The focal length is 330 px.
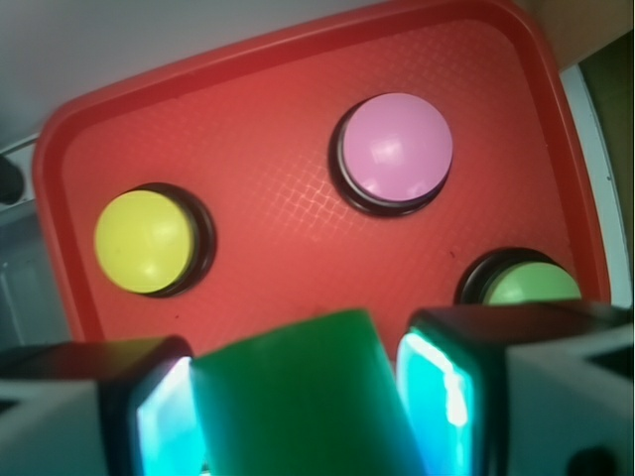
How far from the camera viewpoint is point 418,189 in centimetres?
21.3

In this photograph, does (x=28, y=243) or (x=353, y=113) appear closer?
(x=353, y=113)

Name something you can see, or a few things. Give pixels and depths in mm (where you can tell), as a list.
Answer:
- green cylinder [299,398]
- green button [531,284]: 210 mm
- red tray [269,189]: 252 mm

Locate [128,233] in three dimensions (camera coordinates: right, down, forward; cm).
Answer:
(-11.8, -0.6, 22.0)

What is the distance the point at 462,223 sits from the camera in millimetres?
247

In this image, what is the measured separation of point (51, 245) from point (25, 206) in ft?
0.183

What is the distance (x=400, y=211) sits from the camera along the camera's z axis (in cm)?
23.6

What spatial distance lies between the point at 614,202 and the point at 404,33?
0.223m

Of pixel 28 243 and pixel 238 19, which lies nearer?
pixel 238 19

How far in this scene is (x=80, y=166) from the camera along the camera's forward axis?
0.846 ft

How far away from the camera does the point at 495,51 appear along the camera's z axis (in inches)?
9.54

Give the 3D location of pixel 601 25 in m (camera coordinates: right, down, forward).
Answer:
(0.191, -0.138, 0.175)

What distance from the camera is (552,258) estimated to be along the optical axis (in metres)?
0.245

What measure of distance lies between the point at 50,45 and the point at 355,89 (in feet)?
0.703

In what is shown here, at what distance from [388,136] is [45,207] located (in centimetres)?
26.9

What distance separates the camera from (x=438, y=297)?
0.249 metres

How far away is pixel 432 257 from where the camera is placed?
24.8cm
